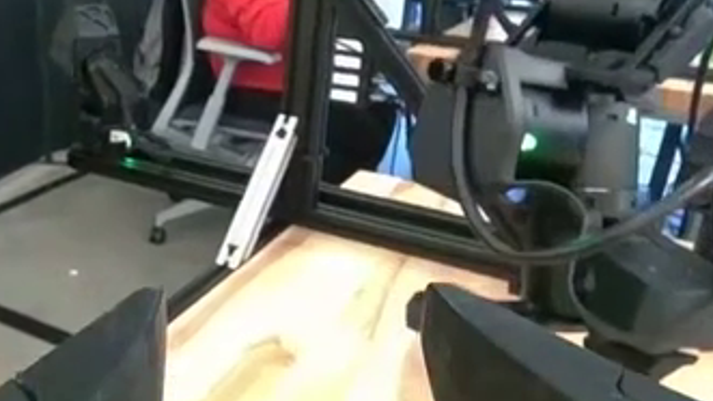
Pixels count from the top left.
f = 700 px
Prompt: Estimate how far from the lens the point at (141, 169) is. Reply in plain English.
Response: Close to 0.738 meters.

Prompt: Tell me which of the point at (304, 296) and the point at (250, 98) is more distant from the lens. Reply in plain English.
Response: The point at (250, 98) is deeper.

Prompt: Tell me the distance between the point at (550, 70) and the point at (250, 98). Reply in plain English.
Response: 1.857 meters

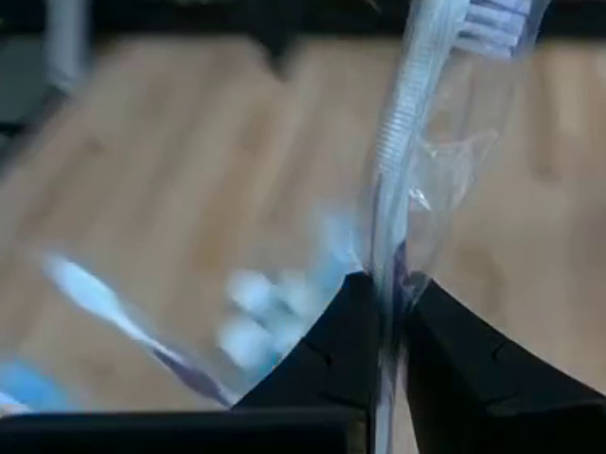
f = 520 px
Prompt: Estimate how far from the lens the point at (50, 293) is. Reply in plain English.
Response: Close to 0.446 meters.

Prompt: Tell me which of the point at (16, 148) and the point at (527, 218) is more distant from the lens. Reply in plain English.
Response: The point at (16, 148) is deeper.

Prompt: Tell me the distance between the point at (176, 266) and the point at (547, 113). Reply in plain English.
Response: 0.361 meters

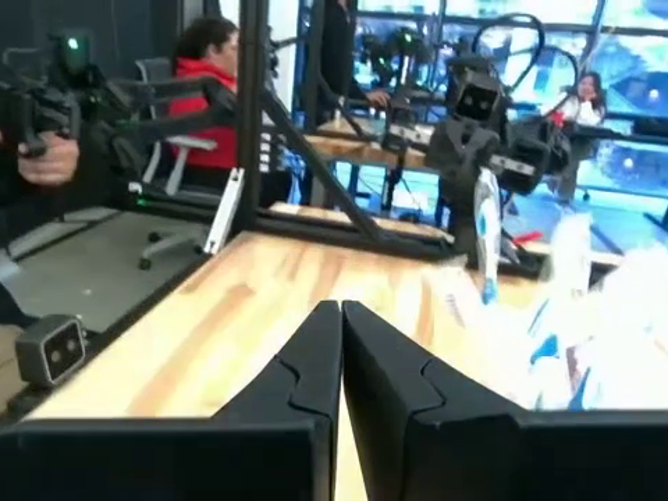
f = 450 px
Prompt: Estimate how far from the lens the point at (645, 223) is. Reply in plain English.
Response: Close to 3.956 meters.

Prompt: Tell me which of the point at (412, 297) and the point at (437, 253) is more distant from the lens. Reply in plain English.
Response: The point at (437, 253) is deeper.

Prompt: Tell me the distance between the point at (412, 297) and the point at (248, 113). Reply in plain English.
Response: 0.371 meters

